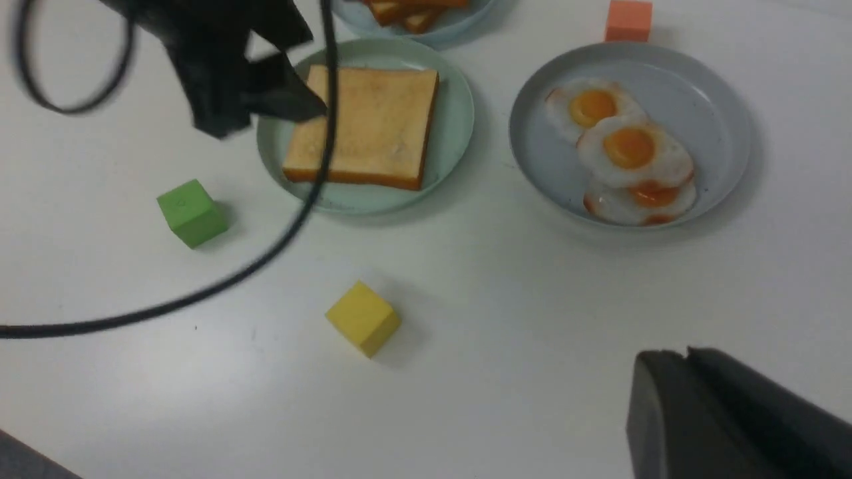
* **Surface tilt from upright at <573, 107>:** 82°
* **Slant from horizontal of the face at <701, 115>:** 4°
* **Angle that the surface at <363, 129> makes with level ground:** 2°
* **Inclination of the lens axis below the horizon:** 61°
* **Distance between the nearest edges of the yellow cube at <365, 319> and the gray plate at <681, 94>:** 0.157 metres
